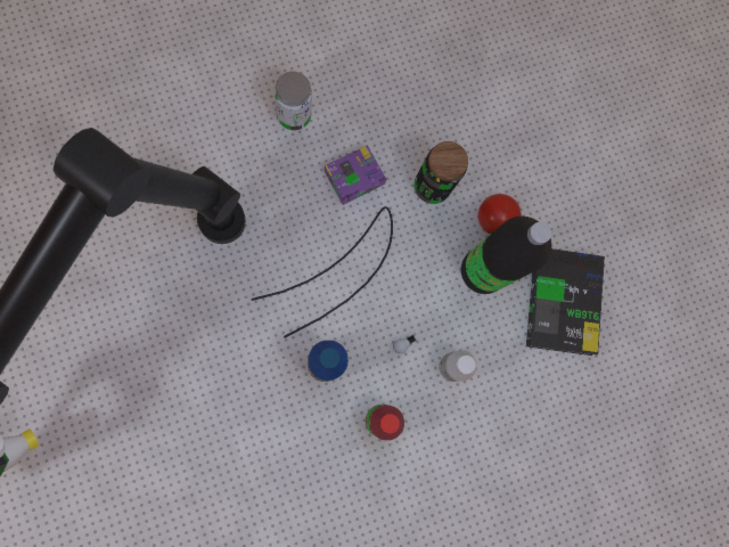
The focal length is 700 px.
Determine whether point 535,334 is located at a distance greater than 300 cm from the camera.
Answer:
nope
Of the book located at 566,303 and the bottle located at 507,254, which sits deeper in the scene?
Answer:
the book
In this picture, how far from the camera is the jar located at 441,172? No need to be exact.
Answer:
about 115 cm
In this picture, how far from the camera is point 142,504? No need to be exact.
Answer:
about 117 cm
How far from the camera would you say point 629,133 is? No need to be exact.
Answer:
about 136 cm
